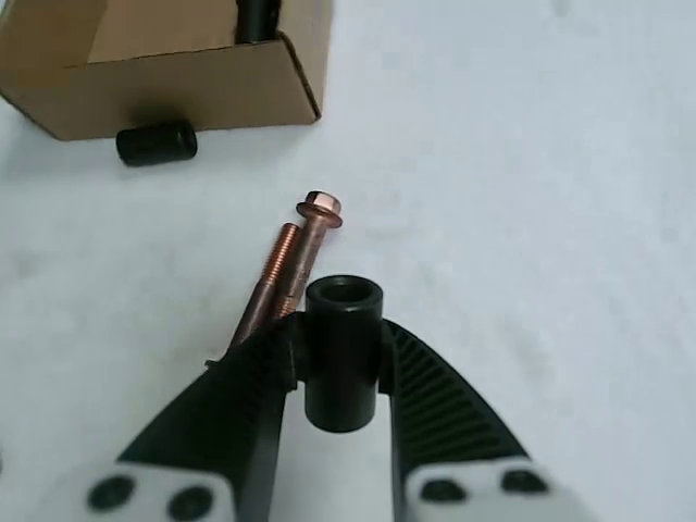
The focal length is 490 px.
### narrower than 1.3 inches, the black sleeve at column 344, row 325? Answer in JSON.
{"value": true}

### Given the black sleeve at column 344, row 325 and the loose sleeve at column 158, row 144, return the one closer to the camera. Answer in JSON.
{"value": "black sleeve"}

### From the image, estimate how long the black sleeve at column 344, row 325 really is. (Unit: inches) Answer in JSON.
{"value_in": 1.7}

